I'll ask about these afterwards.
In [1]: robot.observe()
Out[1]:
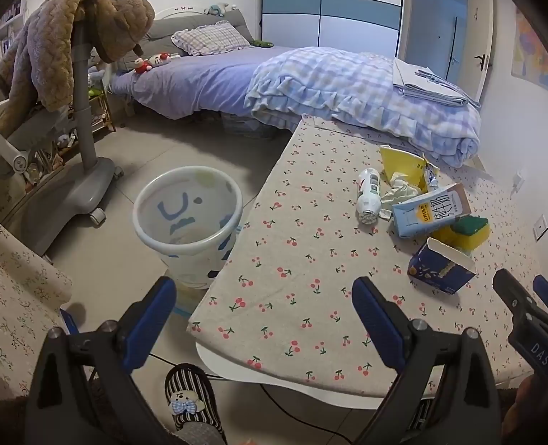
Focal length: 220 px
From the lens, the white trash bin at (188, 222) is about 0.479 metres away.
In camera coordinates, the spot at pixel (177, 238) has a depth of 0.478 metres.
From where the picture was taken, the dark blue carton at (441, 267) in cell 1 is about 0.218 metres away.
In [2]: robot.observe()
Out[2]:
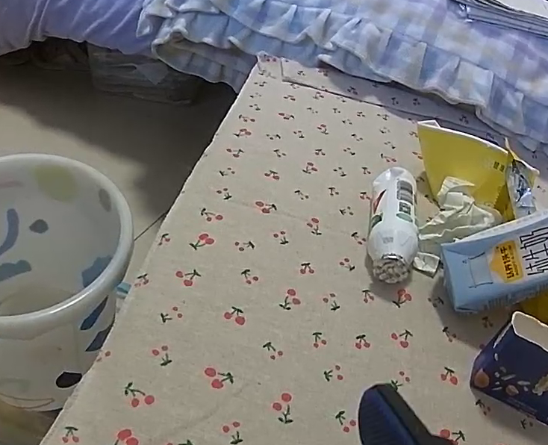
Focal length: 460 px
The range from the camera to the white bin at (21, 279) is 0.444 metres.
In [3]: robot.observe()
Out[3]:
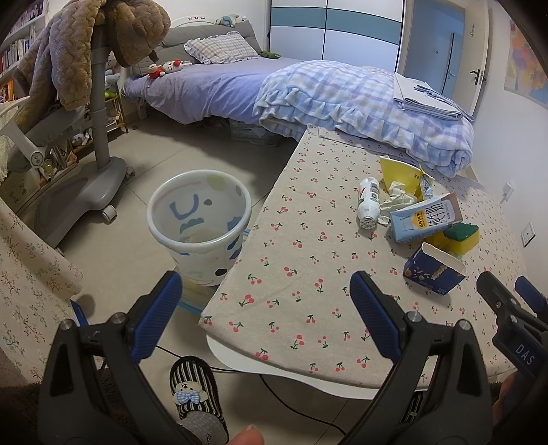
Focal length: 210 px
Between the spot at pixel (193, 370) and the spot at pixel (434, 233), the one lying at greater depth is the spot at pixel (193, 370).
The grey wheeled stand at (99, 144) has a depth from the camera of 0.679 metres.
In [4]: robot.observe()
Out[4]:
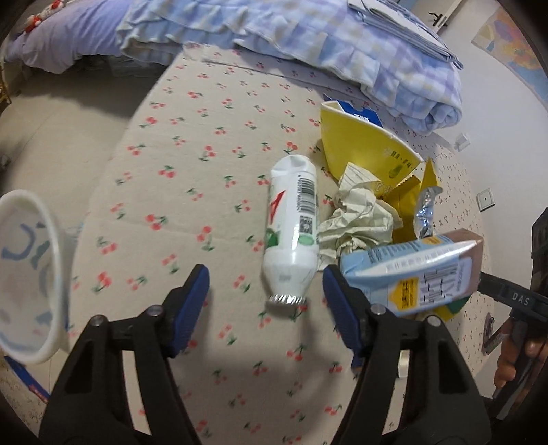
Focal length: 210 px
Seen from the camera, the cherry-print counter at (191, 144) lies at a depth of 0.180 metres.
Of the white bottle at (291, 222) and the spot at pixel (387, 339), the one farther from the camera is the white bottle at (291, 222).
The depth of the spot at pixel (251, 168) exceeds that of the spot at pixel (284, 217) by 0.046 metres.
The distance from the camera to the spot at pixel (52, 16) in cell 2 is 0.805 metres.
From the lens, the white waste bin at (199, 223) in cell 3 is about 0.497 metres away.
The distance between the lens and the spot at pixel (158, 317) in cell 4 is 0.068 metres.
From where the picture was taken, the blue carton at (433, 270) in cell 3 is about 0.215 metres away.
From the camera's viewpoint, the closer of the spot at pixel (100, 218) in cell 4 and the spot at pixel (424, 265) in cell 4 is the spot at pixel (424, 265) in cell 4.
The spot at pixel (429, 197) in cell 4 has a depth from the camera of 0.126 metres.
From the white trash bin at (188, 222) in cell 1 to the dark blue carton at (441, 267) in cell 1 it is 0.489 metres.
